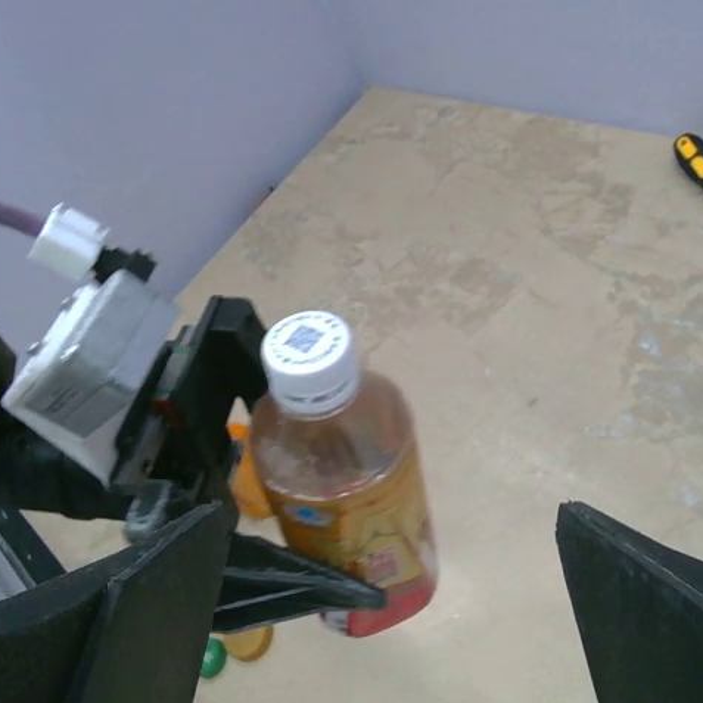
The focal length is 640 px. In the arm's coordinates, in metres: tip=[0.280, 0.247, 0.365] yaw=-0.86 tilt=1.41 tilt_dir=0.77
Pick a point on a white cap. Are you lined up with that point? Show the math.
White cap: at (310, 354)
Spot straight below the gripper: below the image
Offset right in the image ~ -0.034 m
Offset up in the image ~ 0.070 m
Image right, in the arm's axes = (cos(yaw), sin(yaw)) = (cos(-0.86), sin(-0.86)) = (0.652, -0.758)
Image up, in the arm's axes = (-sin(yaw), cos(yaw)) = (0.758, 0.652)
Move = offset right * image right + offset up * image up = -0.034 * (0.652, -0.758) + 0.070 * (0.758, 0.652) = (0.031, 0.071) m
New position = tip + move = (0.280, 0.247) + (0.031, 0.071) = (0.311, 0.318) m
Distance to move = sqrt(0.031**2 + 0.071**2) = 0.077 m
Lined up (within 0.02 m)? 0.077 >= 0.02, so no
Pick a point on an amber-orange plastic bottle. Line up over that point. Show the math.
Amber-orange plastic bottle: at (332, 438)
Spot straight below the gripper: below the image
Offset right in the image ~ -0.040 m
Offset up in the image ~ 0.057 m
Image right, in the arm's axes = (cos(yaw), sin(yaw)) = (cos(-0.86), sin(-0.86)) = (0.652, -0.758)
Image up, in the arm's axes = (-sin(yaw), cos(yaw)) = (0.758, 0.652)
Move = offset right * image right + offset up * image up = -0.040 * (0.652, -0.758) + 0.057 * (0.758, 0.652) = (0.017, 0.067) m
New position = tip + move = (0.280, 0.247) + (0.017, 0.067) = (0.297, 0.314) m
Distance to move = sqrt(0.017**2 + 0.067**2) = 0.069 m
Lined up before the move (within 0.02 m)? 0.069 >= 0.02, so no
